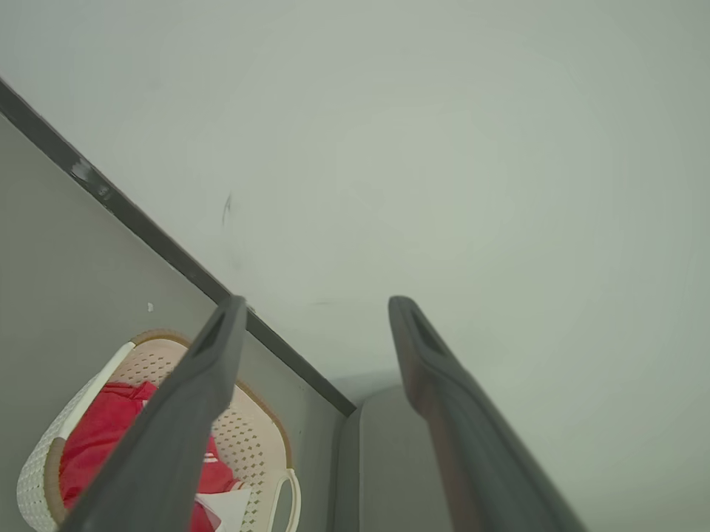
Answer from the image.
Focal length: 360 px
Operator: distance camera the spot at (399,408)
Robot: about 74.6 centimeters
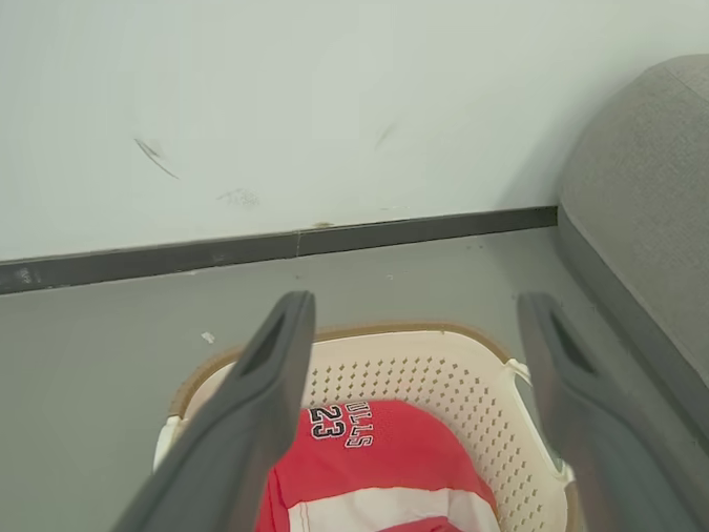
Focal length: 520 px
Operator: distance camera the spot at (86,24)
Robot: about 44.5 centimeters
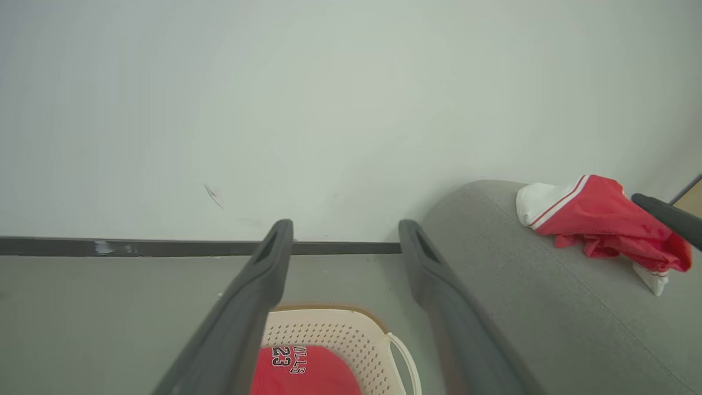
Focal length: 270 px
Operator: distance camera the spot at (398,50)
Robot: about 45.8 centimeters
